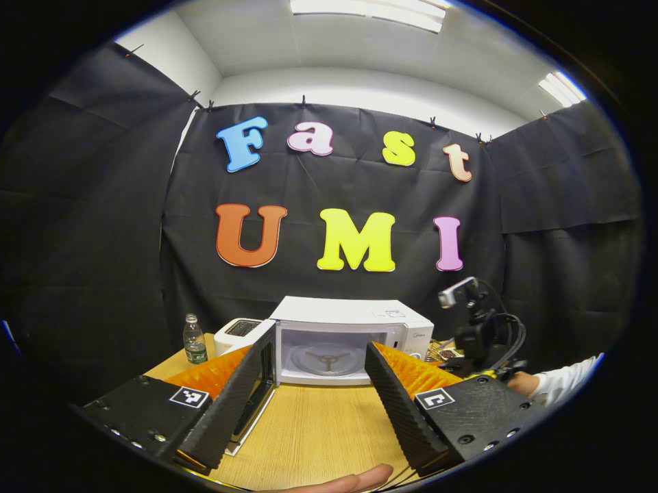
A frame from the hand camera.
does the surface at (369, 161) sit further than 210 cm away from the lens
No
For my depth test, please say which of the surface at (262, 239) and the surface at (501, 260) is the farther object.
The surface at (501, 260)
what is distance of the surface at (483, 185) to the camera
About 106.3 cm
